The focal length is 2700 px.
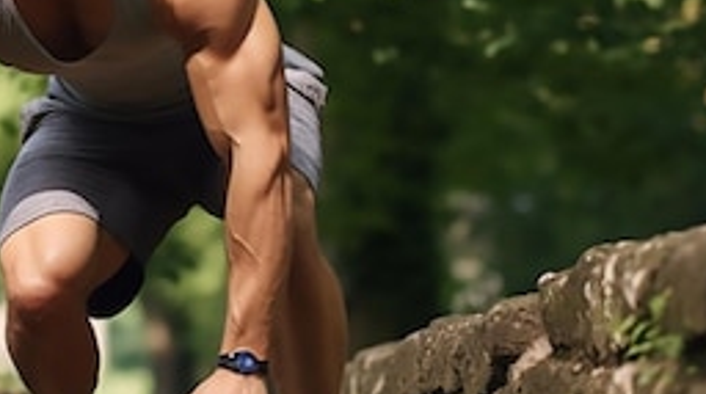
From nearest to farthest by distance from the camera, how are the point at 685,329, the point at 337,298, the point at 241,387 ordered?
the point at 685,329
the point at 241,387
the point at 337,298

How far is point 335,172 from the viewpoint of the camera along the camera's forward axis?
1582 cm

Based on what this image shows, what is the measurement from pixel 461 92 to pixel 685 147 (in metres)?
2.09

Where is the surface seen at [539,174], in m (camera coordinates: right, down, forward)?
(1.49, -0.18, 21.68)

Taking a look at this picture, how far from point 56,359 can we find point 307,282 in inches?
23.8

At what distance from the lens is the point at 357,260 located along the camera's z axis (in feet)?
54.5

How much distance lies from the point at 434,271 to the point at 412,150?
1203 mm

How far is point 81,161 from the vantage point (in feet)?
18.9

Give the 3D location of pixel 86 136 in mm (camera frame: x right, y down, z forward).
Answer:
(-573, -130, 5794)

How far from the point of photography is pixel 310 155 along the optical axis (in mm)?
5615

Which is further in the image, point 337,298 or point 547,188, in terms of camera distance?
point 547,188

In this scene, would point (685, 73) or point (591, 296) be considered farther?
point (685, 73)

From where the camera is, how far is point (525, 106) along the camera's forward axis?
47.1 ft

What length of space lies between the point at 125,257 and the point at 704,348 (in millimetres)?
2047

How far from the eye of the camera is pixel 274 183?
16.9 feet

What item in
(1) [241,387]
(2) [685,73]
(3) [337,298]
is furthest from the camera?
(2) [685,73]

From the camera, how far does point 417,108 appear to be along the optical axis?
612 inches

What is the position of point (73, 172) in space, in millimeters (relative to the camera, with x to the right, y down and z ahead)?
(-596, -53, 5732)

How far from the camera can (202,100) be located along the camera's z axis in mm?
5212

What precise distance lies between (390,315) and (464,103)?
67.9 inches

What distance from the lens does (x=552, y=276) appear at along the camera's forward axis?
17.1ft

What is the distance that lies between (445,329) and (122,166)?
3.73ft
